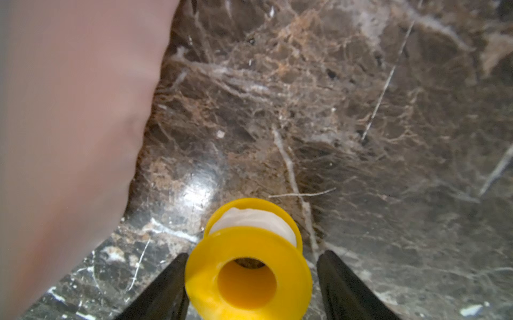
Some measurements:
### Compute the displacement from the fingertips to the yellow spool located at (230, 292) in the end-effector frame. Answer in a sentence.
Shift 13 millimeters to the left, 5 millimeters down and 12 millimeters back.

